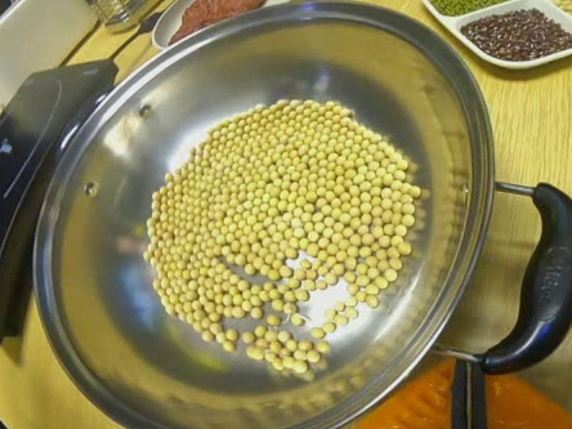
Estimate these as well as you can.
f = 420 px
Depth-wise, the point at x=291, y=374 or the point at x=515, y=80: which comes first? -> the point at x=291, y=374
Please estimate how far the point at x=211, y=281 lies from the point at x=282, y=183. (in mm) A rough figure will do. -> 78 mm
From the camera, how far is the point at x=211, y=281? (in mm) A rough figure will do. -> 241 mm
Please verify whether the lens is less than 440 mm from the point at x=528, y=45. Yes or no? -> yes
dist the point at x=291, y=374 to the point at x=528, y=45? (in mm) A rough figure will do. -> 282 mm
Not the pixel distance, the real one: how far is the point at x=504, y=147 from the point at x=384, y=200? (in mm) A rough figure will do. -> 83 mm
